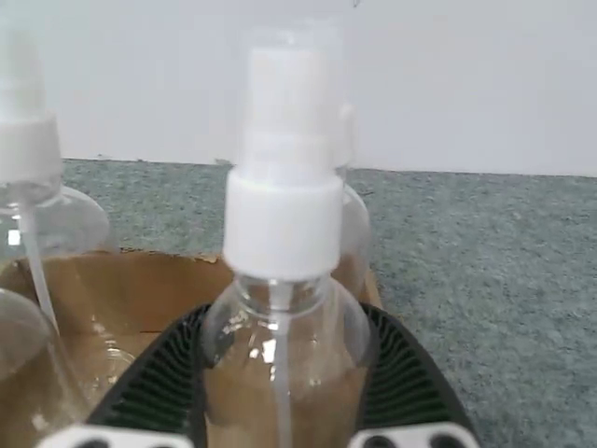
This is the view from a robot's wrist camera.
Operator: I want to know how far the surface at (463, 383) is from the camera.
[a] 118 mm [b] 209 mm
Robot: b
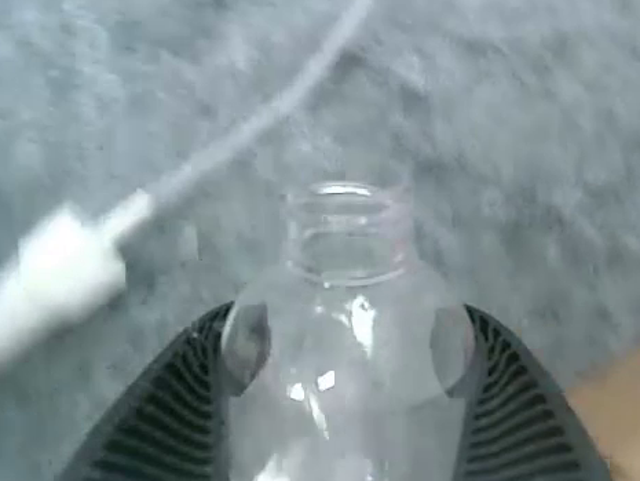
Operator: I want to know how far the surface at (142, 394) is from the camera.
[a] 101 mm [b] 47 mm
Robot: a
